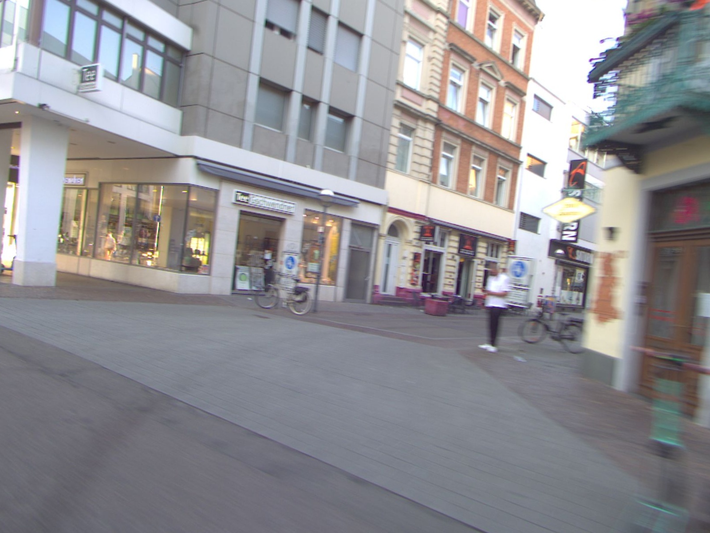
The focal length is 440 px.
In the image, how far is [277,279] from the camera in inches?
637

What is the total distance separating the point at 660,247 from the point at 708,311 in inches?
49.4

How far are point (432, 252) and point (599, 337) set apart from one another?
15.4m

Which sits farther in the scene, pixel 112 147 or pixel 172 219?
pixel 172 219

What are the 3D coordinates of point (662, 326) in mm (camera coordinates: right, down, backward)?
(4891, 920, -6705)

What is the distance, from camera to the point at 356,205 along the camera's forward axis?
17.7 m

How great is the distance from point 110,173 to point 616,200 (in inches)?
623

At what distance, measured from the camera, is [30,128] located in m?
11.6

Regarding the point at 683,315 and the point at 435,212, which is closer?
the point at 683,315

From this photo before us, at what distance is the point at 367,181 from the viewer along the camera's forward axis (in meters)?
18.3

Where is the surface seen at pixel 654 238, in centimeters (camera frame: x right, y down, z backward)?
(460, -41, -652)

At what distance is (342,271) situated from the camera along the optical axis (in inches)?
703

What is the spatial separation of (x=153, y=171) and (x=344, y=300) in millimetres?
8253

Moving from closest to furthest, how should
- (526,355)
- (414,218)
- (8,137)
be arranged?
(526,355) < (8,137) < (414,218)

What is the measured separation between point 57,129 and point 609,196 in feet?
43.9

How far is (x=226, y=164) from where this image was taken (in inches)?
568

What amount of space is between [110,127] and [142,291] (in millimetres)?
4685

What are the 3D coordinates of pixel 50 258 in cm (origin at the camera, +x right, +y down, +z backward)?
(-818, -21, -1224)

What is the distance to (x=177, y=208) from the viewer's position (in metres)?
18.7

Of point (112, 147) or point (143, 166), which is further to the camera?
point (143, 166)

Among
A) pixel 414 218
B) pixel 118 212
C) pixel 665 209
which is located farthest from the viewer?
pixel 118 212

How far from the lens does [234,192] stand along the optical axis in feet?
48.1

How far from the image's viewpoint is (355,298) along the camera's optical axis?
18506mm
